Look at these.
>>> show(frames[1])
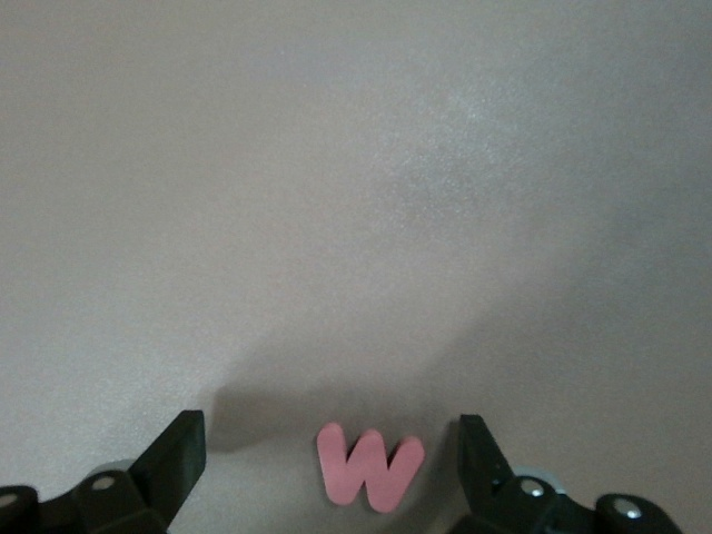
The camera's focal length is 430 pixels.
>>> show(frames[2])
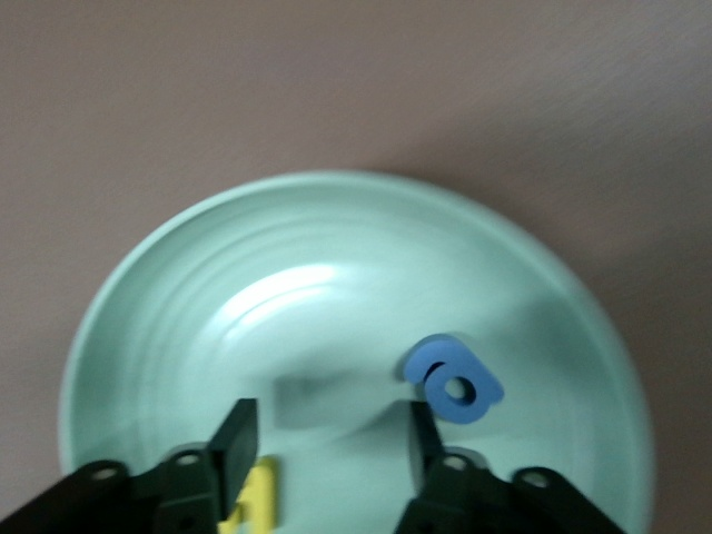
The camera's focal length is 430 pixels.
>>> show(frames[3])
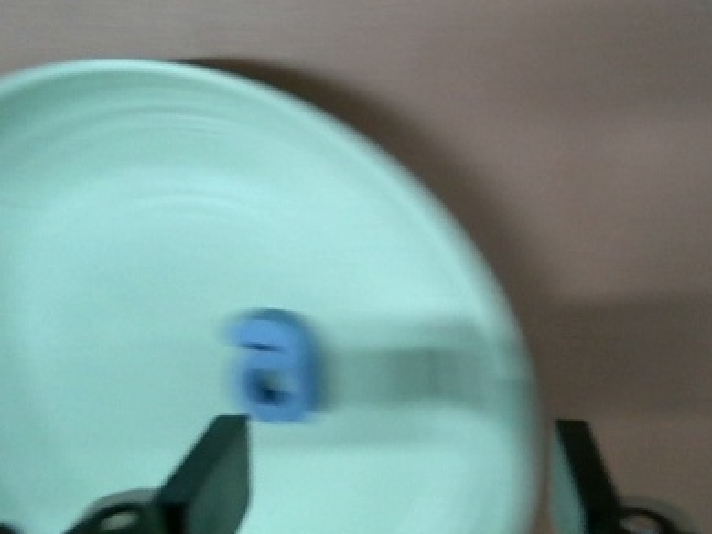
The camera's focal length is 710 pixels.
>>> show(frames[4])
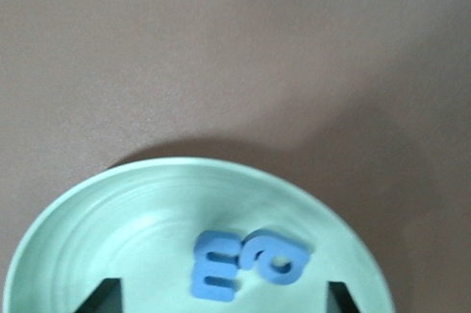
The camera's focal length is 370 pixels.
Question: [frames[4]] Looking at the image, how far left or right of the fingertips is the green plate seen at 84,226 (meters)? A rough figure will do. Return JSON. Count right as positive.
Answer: {"right_m": -0.08}

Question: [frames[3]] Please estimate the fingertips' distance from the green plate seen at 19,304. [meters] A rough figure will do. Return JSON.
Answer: {"answer_m": 0.14}

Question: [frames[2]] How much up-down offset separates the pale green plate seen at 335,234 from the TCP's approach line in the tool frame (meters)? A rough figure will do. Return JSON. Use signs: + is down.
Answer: {"down_m": -0.08}

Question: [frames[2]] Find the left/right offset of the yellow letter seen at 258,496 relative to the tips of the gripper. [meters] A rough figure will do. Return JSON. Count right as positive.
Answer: {"right_m": -0.03}

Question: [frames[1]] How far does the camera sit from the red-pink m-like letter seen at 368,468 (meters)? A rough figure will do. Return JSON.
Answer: {"answer_m": 0.14}

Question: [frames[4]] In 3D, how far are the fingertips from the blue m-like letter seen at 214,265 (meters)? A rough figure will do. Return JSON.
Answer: {"answer_m": 0.03}

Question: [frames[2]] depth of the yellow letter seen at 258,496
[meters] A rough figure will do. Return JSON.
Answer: {"answer_m": 0.17}

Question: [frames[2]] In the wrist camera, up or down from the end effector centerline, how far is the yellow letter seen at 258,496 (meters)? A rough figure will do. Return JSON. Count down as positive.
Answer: {"down_m": 0.03}

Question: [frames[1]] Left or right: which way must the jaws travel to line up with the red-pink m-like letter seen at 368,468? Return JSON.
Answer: {"answer": "right"}

